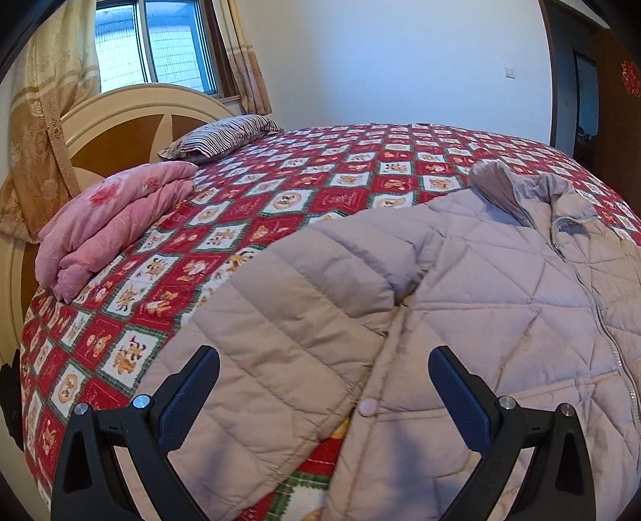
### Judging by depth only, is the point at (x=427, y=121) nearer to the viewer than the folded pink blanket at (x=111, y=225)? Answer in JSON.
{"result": false}

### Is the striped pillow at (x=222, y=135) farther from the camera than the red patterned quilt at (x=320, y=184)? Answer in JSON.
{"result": true}

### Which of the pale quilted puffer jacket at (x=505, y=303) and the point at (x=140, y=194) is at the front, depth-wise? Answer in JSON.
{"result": "pale quilted puffer jacket at (x=505, y=303)"}

